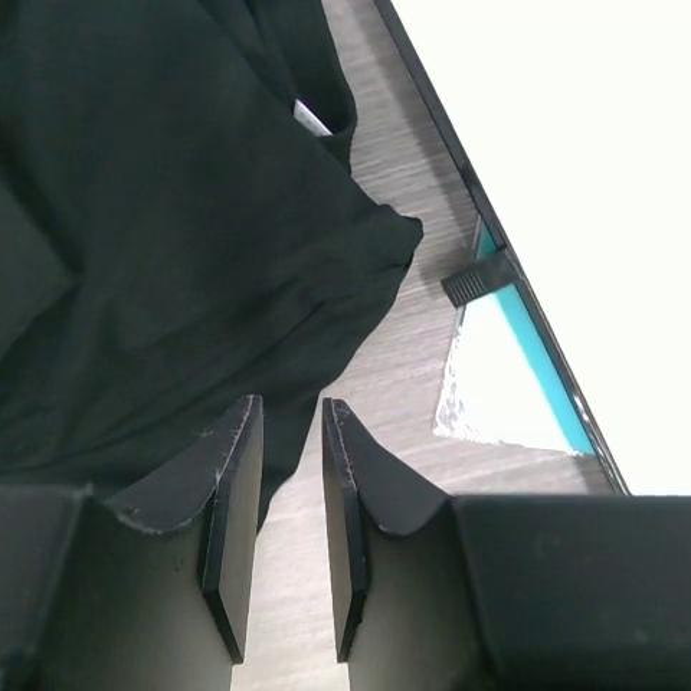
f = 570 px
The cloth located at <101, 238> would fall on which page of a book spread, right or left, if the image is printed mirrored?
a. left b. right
b. right
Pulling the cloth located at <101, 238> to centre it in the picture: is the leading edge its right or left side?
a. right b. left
a. right
